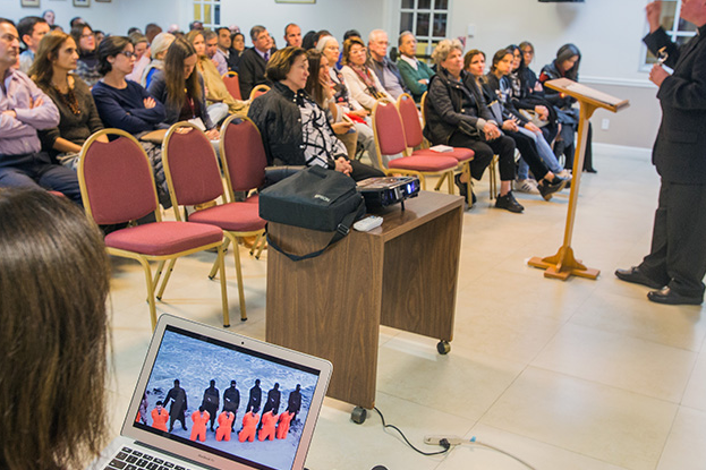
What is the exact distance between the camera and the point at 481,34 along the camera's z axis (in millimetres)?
9105

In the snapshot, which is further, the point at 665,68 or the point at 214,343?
the point at 665,68

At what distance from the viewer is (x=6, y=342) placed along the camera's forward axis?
661 millimetres

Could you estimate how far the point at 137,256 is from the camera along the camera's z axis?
288 cm

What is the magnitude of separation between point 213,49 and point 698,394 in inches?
236

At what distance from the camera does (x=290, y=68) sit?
3.83 meters

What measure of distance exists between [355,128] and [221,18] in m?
6.68

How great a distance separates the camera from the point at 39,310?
2.20ft

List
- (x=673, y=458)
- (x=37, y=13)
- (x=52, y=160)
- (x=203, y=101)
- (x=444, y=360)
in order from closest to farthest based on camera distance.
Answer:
(x=673, y=458)
(x=444, y=360)
(x=52, y=160)
(x=203, y=101)
(x=37, y=13)

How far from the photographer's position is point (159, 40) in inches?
192

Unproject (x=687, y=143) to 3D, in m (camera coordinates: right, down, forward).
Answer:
(1.65, -0.45, 3.52)

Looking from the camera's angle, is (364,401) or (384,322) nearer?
(364,401)

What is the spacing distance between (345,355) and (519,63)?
17.7 feet

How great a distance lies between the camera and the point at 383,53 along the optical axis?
270 inches

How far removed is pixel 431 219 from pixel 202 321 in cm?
123

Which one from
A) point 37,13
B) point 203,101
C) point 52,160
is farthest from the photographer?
point 37,13

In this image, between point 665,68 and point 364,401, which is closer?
point 364,401

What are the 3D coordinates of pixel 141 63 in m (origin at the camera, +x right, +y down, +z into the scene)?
(-2.07, -1.67, 6.77)

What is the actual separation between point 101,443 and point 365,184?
192 centimetres

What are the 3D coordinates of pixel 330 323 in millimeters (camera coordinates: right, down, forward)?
(-80, 308, 2466)

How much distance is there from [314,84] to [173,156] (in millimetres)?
1301

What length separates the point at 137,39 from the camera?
7473 millimetres

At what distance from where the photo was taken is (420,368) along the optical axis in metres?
2.89
